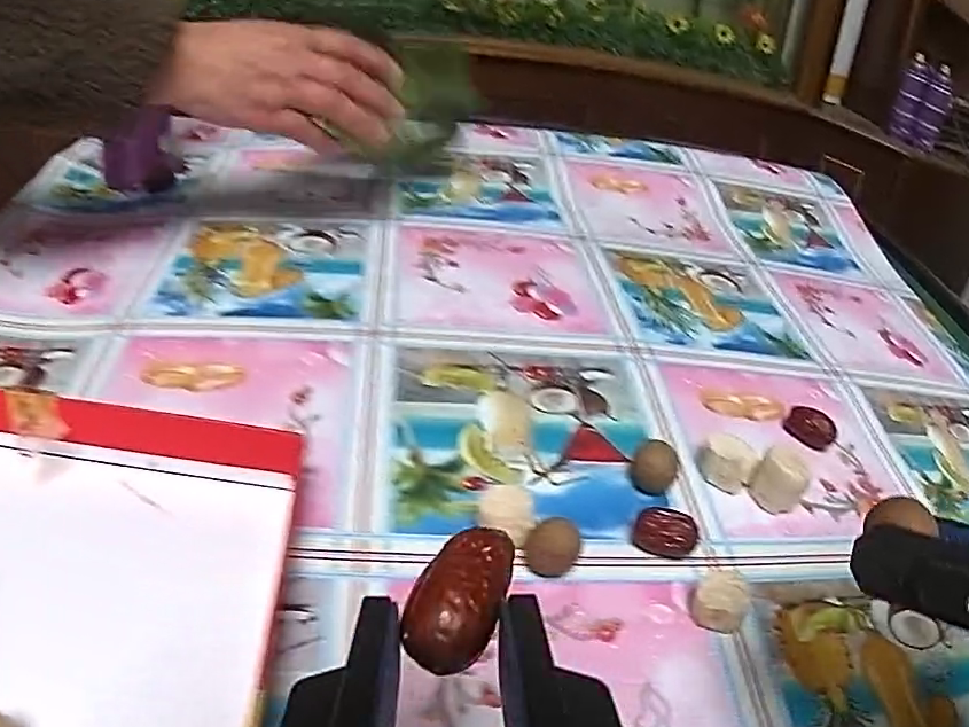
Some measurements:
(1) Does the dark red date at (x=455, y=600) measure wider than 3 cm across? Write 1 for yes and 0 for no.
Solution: 0
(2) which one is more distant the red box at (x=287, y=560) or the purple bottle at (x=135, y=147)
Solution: The purple bottle.
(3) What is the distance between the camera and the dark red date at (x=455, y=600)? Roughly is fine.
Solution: About 11 cm.
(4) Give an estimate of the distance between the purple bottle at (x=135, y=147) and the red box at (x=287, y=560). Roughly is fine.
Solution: About 40 cm.
